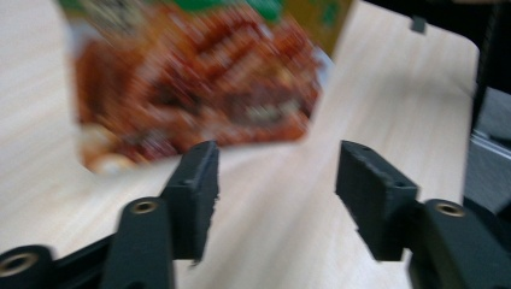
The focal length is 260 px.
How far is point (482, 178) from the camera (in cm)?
101.1
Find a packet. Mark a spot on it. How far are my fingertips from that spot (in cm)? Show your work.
Where the fingertips would meet: pixel (277, 161), depth ≈ 11.4 cm
Packet: pixel (199, 70), depth ≈ 16.0 cm
Forward = object depth − fingertip depth = 16.0 − 11.4 = 4.6 cm
Right of the fingertips ≈ -4.4 cm
Down from the fingertips ≈ -5.3 cm
Straight-line distance = √(forward² + right² + down²) = √(4.6² + (-4.4)² + (-5.3)²) = 8.3 cm
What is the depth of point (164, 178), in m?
0.194
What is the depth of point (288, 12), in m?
0.155
